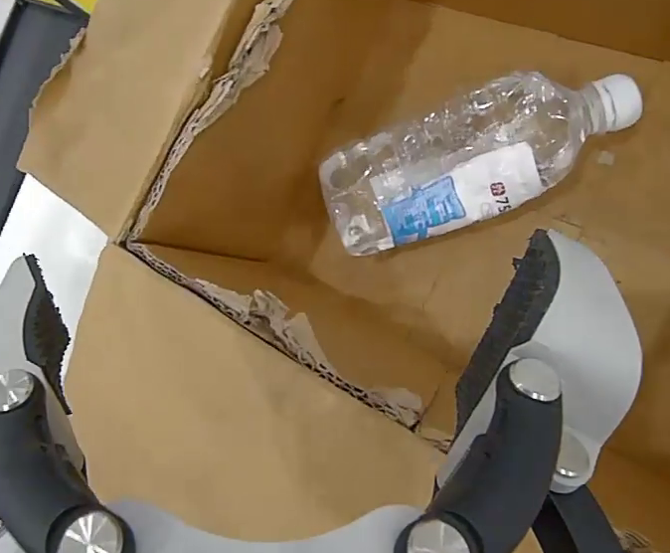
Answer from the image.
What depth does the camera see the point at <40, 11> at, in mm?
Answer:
About 1276mm
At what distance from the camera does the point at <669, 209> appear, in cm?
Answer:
About 29.5cm
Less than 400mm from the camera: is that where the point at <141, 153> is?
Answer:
Yes
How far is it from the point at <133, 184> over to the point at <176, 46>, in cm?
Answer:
About 7.3cm
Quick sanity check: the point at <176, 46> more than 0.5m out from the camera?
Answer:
No
